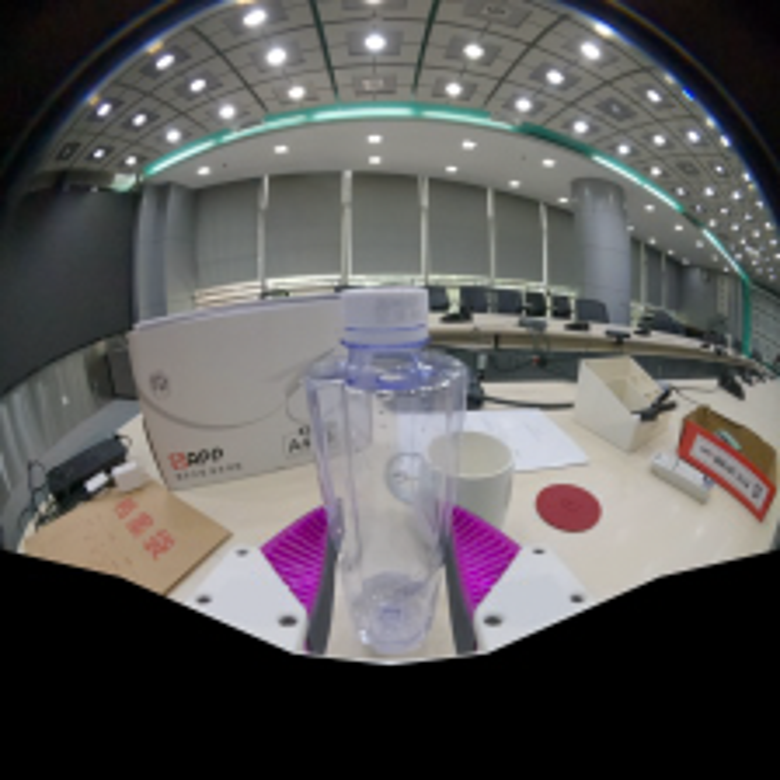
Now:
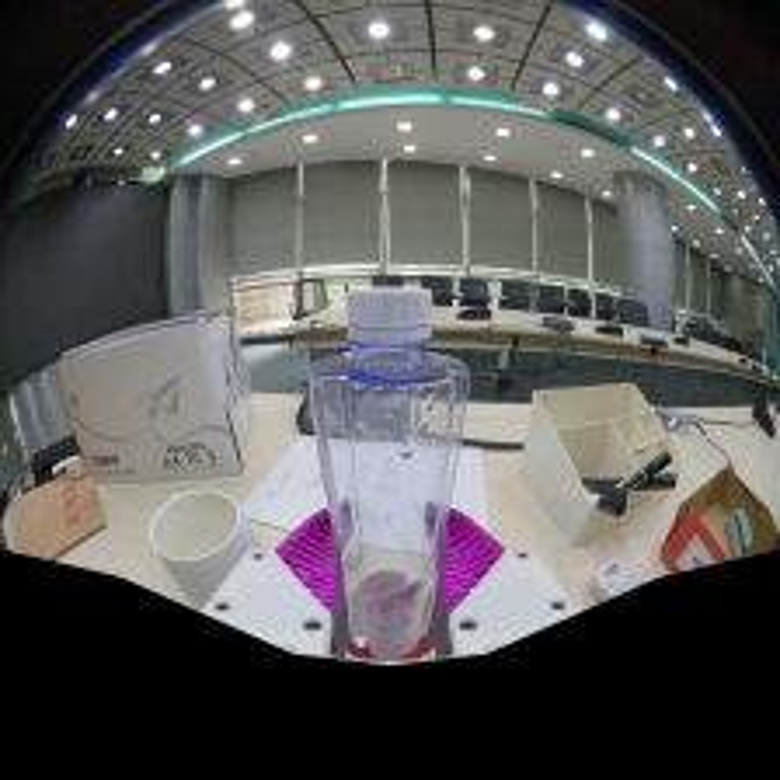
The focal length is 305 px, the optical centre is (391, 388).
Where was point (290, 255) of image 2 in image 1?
[253, 268]
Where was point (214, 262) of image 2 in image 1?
[178, 275]
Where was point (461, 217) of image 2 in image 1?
[420, 227]
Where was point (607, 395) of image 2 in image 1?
[617, 364]
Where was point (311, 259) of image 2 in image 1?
[273, 271]
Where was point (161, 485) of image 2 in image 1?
[284, 473]
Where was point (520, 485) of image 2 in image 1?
[578, 427]
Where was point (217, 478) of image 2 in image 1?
[349, 454]
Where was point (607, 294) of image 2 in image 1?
[562, 294]
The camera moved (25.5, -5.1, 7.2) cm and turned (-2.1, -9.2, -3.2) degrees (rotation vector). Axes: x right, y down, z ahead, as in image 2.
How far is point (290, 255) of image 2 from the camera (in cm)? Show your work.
Same point in image 1: (253, 268)
Lens distortion: too large to triangulate
Depth by eye ≈ 464.3 cm
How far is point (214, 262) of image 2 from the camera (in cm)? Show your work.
Same point in image 1: (178, 275)
Lens distortion: too large to triangulate
Depth by eye ≈ 397.7 cm
